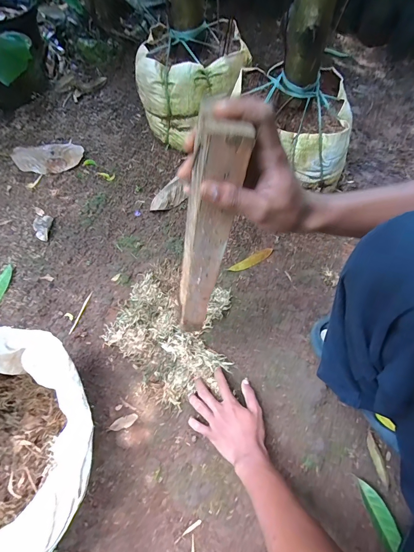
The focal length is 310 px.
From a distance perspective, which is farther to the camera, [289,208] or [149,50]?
[149,50]

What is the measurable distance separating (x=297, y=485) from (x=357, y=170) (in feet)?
2.69

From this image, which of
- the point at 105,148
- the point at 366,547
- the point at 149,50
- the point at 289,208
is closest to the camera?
the point at 289,208

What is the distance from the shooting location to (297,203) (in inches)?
11.70

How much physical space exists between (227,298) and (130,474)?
37.3cm

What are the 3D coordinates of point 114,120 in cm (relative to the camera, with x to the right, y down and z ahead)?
(-30.5, -51.4, 103.1)

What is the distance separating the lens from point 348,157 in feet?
3.07

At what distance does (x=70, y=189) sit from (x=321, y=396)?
0.81m

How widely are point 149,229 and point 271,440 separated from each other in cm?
54.1

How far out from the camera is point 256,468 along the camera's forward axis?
431 mm

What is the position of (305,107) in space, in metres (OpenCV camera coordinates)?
(0.208, -0.356, 0.658)

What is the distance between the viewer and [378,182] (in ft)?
2.91

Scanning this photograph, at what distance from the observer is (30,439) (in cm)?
51.9

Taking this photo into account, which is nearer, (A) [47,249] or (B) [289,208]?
(B) [289,208]

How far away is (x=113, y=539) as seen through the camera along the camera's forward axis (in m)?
0.49

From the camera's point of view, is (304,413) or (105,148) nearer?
(304,413)

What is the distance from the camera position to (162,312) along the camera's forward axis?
0.67m

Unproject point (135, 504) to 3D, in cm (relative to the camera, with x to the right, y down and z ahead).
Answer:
(-11.7, 37.7, 51.3)

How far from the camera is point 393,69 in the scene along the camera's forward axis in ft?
3.74

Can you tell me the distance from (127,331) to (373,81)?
1.21 m

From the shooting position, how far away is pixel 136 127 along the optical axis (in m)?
1.02

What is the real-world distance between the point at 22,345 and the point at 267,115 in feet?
1.59

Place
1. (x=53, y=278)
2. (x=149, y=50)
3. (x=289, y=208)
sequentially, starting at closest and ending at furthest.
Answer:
1. (x=289, y=208)
2. (x=53, y=278)
3. (x=149, y=50)
